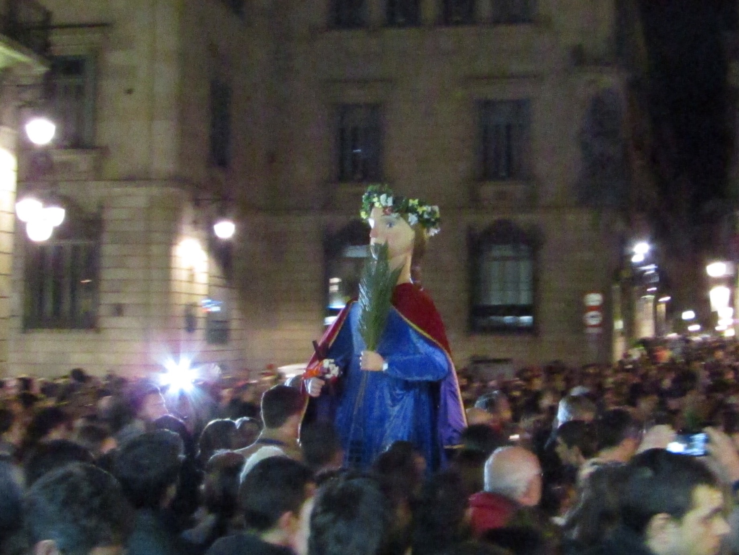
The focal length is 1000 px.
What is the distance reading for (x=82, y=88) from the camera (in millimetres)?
21141

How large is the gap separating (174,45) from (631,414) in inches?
644

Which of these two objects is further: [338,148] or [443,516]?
[338,148]

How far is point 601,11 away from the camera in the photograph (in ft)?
79.0

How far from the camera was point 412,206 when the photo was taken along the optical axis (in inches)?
293

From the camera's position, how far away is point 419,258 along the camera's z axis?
7781 millimetres

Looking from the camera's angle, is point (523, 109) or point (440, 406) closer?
point (440, 406)

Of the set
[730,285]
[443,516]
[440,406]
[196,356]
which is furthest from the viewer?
[730,285]

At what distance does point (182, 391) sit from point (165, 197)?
1039cm

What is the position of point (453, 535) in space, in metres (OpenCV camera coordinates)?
(0.31, 0.96, 3.73)

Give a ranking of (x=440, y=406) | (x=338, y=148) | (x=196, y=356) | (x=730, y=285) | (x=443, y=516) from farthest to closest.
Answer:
1. (x=730, y=285)
2. (x=338, y=148)
3. (x=196, y=356)
4. (x=440, y=406)
5. (x=443, y=516)

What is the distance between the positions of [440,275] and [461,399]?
17.4m

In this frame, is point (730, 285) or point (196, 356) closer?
point (196, 356)

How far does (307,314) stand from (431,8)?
8.25 meters

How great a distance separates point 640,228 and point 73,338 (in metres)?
17.4

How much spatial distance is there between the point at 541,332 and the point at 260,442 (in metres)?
19.3

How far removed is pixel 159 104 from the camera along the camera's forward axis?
20.5 m

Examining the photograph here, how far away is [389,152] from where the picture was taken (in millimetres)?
25000

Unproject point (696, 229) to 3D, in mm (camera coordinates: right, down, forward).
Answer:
(17276, -2547, 52969)

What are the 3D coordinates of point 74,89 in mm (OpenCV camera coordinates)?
(-6257, -3987, 21219)

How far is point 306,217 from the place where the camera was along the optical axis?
25188 mm

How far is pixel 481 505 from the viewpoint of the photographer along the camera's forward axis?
4133 millimetres

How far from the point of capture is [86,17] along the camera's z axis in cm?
2112
